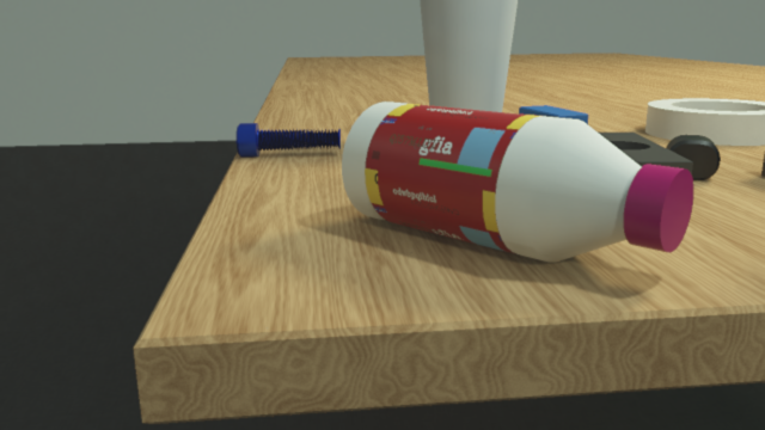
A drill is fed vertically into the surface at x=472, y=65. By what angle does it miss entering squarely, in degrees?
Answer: around 84 degrees
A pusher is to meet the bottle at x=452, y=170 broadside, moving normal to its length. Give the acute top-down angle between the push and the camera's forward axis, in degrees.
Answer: around 43 degrees
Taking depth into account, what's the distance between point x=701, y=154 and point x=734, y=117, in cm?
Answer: around 14.6 centimeters
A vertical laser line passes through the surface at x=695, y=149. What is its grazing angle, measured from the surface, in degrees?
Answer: around 2 degrees
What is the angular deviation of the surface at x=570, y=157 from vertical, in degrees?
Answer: around 41 degrees
